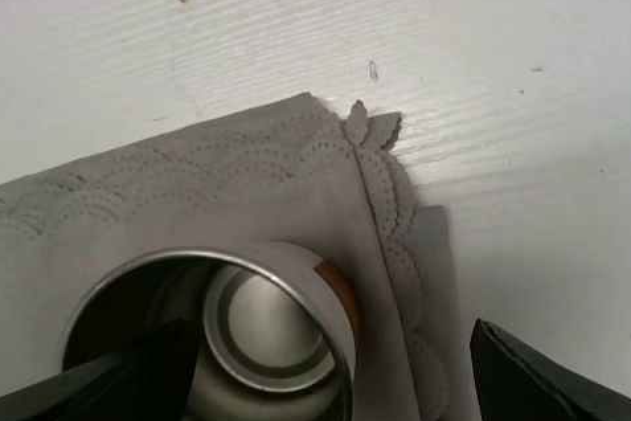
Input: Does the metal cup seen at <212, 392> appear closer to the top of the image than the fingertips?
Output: No.
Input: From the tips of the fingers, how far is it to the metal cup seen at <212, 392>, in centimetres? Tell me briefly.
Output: Something like 6.7 centimetres.
